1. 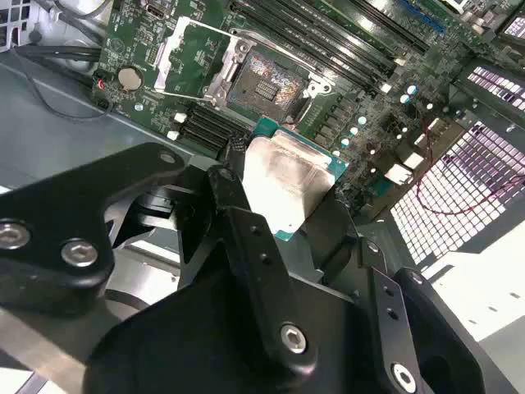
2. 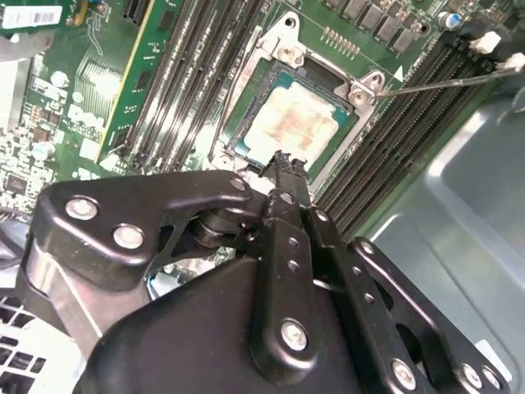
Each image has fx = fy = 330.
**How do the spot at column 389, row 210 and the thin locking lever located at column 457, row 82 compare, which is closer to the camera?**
thin locking lever located at column 457, row 82

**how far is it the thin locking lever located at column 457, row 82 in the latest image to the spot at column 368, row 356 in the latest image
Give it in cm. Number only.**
11.8

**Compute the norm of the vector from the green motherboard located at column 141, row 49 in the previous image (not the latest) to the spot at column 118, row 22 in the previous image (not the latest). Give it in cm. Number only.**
2.6

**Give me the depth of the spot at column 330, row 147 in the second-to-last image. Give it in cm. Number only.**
33.2

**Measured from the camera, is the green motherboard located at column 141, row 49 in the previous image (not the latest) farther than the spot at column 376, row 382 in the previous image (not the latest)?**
yes

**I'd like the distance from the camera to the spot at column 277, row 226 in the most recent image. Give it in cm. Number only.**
9.6

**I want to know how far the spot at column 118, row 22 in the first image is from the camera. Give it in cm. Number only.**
26.9

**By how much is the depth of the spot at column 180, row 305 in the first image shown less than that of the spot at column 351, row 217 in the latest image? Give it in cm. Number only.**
15.6

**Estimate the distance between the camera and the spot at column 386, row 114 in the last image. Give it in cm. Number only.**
18.7

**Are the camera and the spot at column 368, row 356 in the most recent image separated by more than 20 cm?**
no

